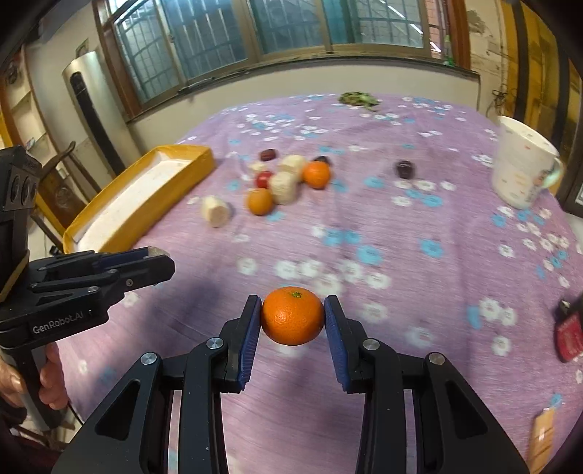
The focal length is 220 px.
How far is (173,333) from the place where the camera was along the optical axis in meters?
0.175

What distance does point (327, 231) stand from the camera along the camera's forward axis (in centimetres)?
22.1

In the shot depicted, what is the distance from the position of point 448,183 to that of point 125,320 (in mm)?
430

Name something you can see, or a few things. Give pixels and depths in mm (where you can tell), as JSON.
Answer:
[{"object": "orange tangerine", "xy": [292, 315], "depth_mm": 104}, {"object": "lone dark fruit", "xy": [405, 169], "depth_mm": 246}, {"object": "white mug", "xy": [521, 168]}]

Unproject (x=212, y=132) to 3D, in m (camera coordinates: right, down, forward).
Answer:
(-0.208, -0.296, 0.525)

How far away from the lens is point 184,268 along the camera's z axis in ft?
0.745

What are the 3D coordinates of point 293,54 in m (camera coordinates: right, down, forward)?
(0.024, -1.174, 1.031)

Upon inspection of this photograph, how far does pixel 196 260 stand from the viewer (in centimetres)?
23.2

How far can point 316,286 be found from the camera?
184 mm

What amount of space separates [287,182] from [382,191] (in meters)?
0.113

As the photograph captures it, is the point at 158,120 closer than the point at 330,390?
No

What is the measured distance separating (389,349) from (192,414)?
7.1 cm

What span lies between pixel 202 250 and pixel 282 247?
0.307ft

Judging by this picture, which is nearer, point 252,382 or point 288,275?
point 252,382

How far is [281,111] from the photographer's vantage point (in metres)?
0.539

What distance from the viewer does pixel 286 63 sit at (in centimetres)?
100.5

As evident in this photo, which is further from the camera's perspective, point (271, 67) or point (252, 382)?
point (271, 67)

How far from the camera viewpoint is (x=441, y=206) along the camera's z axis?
0.213 m
